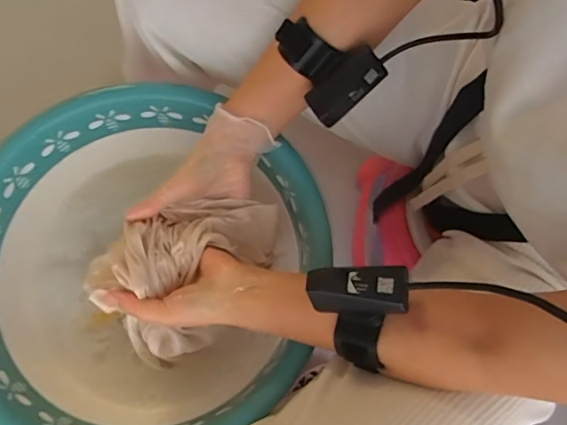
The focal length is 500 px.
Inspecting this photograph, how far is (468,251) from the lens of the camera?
1.554ft

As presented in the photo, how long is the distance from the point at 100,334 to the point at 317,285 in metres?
0.309

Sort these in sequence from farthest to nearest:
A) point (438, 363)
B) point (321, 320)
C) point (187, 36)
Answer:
point (187, 36) → point (321, 320) → point (438, 363)

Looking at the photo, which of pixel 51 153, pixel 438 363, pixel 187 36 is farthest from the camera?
pixel 51 153

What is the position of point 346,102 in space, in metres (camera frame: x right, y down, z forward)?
(0.054, -0.094, 0.427)

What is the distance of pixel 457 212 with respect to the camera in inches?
19.09

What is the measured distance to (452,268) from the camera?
475 mm

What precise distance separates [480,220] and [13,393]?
1.524 feet

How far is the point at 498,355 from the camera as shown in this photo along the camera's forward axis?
0.327 meters

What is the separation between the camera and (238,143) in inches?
18.66

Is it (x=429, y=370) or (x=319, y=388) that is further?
(x=319, y=388)

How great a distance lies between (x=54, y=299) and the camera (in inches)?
21.92

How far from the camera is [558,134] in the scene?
28.4cm

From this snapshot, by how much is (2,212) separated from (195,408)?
28.8 cm

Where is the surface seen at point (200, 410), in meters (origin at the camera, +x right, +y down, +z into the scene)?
(-0.086, 0.206, 0.520)

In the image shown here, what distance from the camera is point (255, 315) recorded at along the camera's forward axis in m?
0.419

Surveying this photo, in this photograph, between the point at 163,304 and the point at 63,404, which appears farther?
the point at 63,404

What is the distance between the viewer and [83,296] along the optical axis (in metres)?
0.562

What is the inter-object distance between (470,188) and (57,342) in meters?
0.456

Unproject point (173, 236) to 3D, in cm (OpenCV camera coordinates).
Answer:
(-10.1, 2.3, 46.2)

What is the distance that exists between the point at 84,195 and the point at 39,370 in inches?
7.80

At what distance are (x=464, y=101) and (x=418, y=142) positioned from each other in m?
0.096

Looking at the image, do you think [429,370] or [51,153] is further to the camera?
[51,153]
